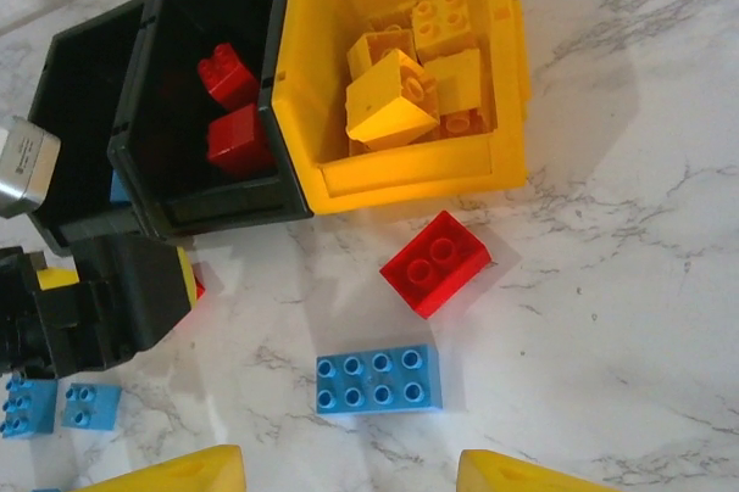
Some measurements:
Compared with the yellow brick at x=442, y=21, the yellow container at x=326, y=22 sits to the left in the photo.
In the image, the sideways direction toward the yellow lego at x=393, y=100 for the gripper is right.
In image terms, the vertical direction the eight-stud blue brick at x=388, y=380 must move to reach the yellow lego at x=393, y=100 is up.
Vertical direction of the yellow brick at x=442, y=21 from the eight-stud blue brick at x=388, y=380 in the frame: up
